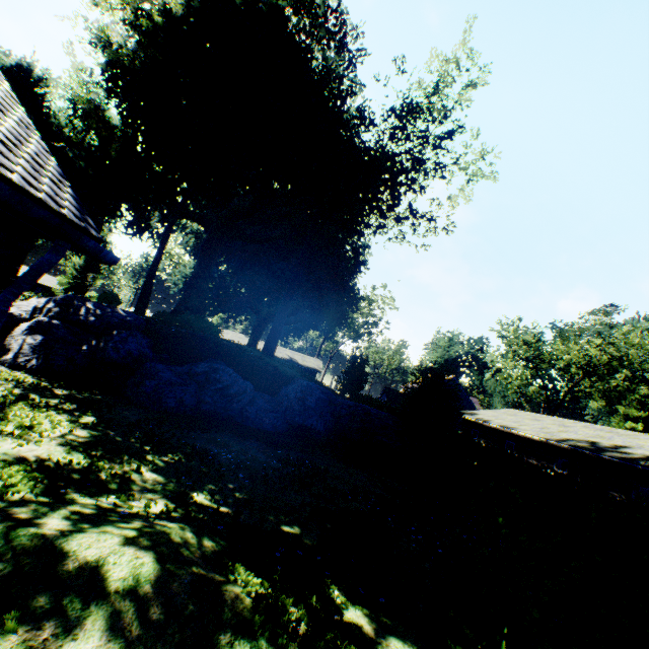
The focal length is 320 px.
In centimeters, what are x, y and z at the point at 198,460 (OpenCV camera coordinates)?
(-316, 342, 812)

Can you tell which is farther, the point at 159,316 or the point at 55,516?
the point at 159,316

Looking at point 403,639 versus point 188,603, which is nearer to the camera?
point 188,603

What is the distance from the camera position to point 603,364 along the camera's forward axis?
4103 cm

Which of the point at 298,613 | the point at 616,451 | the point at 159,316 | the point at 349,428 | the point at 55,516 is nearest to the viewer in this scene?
the point at 298,613

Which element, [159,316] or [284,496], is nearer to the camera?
[284,496]

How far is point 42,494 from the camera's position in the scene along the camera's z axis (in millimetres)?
4570

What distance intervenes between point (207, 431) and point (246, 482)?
11.9 feet

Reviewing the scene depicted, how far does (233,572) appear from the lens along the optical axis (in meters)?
3.88

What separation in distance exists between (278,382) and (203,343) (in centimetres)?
413

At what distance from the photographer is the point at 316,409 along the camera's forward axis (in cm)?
1541

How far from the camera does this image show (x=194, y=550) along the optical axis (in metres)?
4.14

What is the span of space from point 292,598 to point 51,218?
15.2 feet

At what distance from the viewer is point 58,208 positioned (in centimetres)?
286

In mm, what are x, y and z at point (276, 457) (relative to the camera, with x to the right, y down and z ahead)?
(-1563, 4328, 10531)

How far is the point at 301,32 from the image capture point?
21.4 m

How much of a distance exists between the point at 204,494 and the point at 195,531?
6.56 ft

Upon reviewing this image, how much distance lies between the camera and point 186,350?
14617 mm

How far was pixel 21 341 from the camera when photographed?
38.5ft

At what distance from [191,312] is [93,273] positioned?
54.7 m

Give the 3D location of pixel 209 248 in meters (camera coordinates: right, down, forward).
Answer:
(-10.90, -7.15, 30.72)

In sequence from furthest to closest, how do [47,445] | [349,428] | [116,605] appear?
[349,428]
[47,445]
[116,605]

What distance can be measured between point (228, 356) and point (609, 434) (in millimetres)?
25232
